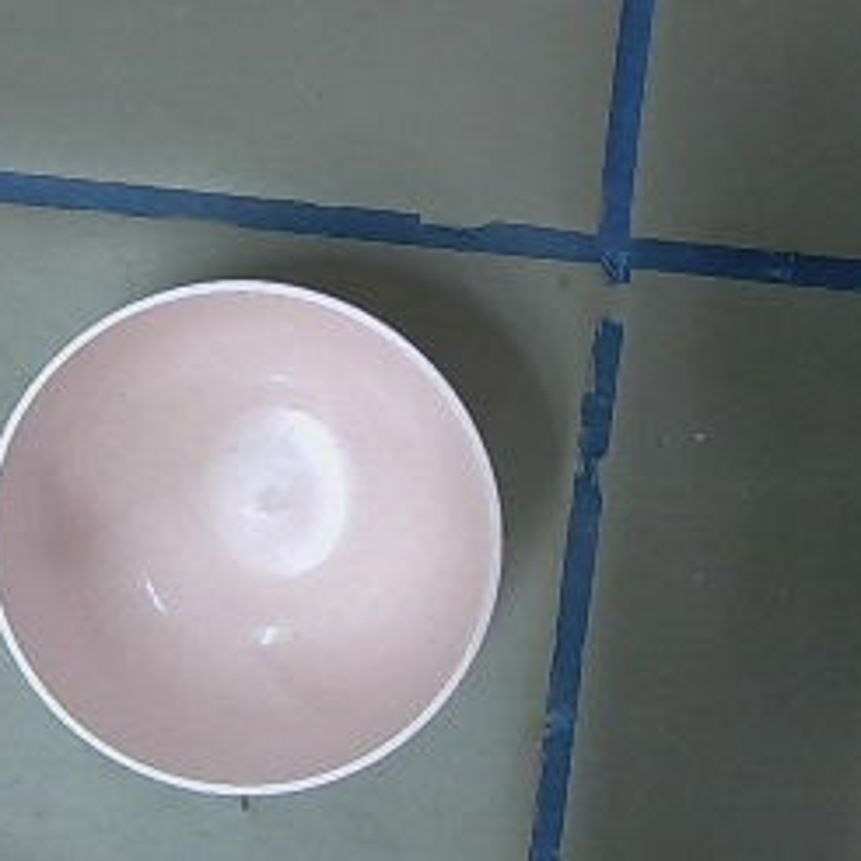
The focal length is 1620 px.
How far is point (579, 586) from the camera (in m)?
0.528
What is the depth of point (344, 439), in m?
0.515
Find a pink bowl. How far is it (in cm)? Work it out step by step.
Pixel: (239, 530)
Edge pixels: (243, 281), (243, 789)
Apparent size = 789 - 281 = 508 px
Actual size ≈ 15.0 cm
Depth = focal length * actual size / apparent size = 1620 * 15.0 / 508 = 47.8 cm
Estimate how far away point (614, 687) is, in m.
0.532
